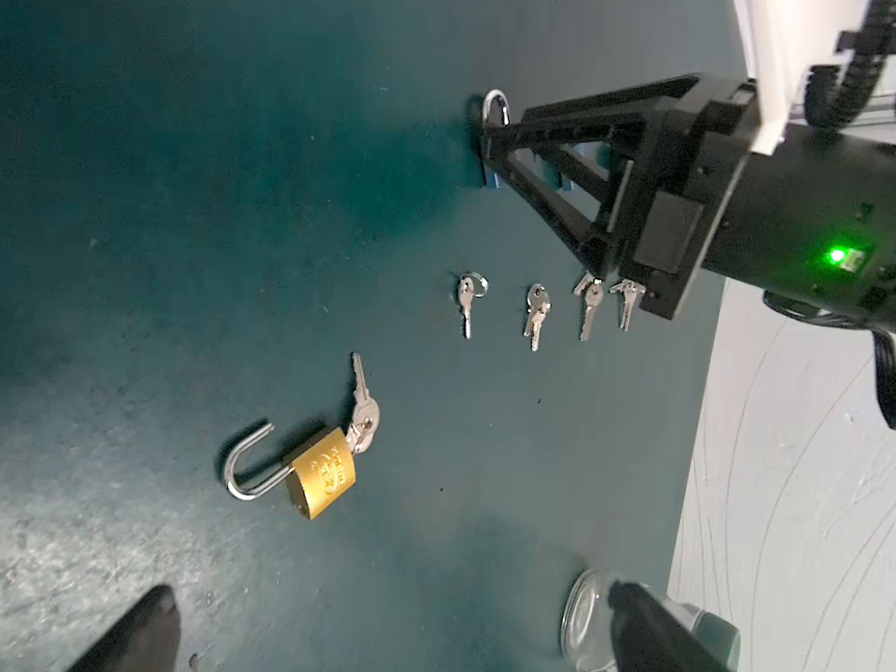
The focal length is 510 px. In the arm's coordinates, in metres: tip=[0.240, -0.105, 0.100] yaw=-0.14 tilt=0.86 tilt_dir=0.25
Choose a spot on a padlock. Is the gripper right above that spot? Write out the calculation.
Padlock: pixel (322, 479)
Spot straight below the gripper: (158, 463)
Error right in the image ~ 0.055 m
Error up in the image ~ -0.022 m
Image right, in the arm's axes = (cos(yaw), sin(yaw)) = (cos(-0.14), sin(-0.14)) = (0.990, -0.140)
Image up, in the arm's axes = (-sin(yaw), cos(yaw)) = (0.140, 0.990)
Move = error right * image right + error up * image up = 0.055 * (0.990, -0.140) + (-0.022) * (0.140, 0.990) = (0.051, -0.029) m
Goal = tip + move = (0.240, -0.105) + (0.051, -0.029) = (0.291, -0.134) m
Length of the move = sqrt(0.051**2 + (-0.029)**2) = 0.059 m
Lined up (within 0.02 m)? 0.059 >= 0.02, so no
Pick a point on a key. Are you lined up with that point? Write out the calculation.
Key: pixel (592, 304)
Spot straight below the gripper: (158, 463)
Error right in the image ~ 0.317 m
Error up in the image ~ 0.014 m
Image right, in the arm's axes = (cos(yaw), sin(yaw)) = (cos(-0.14), sin(-0.14)) = (0.990, -0.140)
Image up, in the arm's axes = (-sin(yaw), cos(yaw)) = (0.140, 0.990)
Move = error right * image right + error up * image up = 0.317 * (0.990, -0.140) + 0.014 * (0.140, 0.990) = (0.316, -0.031) m
Goal = tip + move = (0.240, -0.105) + (0.316, -0.031) = (0.556, -0.136) m
Length of the move = sqrt(0.316**2 + (-0.031)**2) = 0.318 m
Lined up (within 0.02 m)? 0.318 >= 0.02, so no
